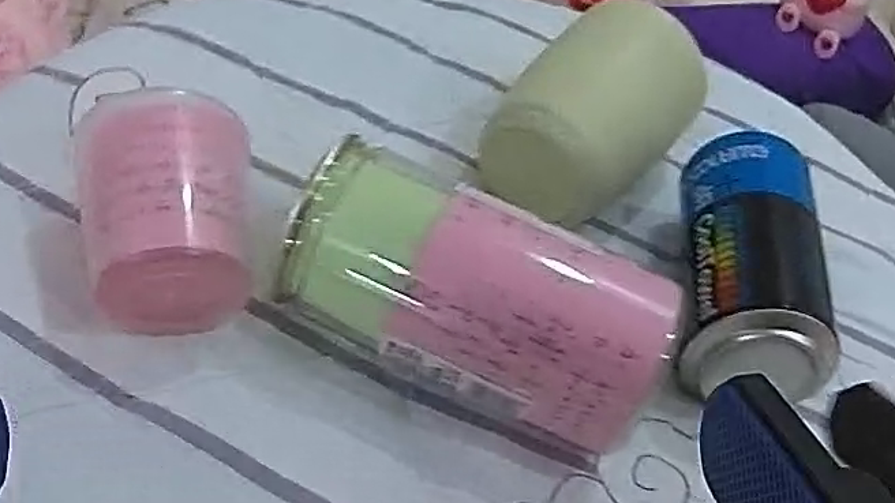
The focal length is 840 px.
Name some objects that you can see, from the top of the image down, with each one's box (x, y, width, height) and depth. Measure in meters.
- pink plastic cup: [72, 87, 179, 248]; 0.280 m
- black and blue can: [677, 131, 162, 270]; 0.286 m

